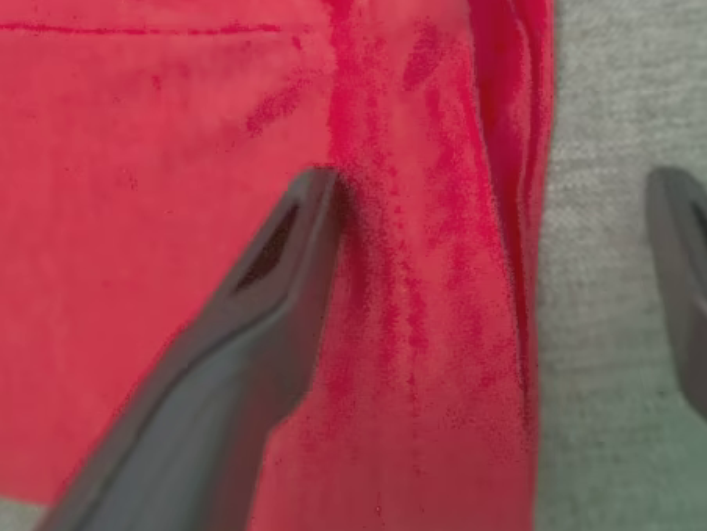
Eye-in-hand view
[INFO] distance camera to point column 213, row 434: 7.6 cm.
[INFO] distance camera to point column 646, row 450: 10.2 cm.
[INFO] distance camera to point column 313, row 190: 10.3 cm.
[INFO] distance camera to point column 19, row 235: 13.1 cm.
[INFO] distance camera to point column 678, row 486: 10.1 cm.
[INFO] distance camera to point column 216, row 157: 12.0 cm.
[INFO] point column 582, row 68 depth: 10.3 cm.
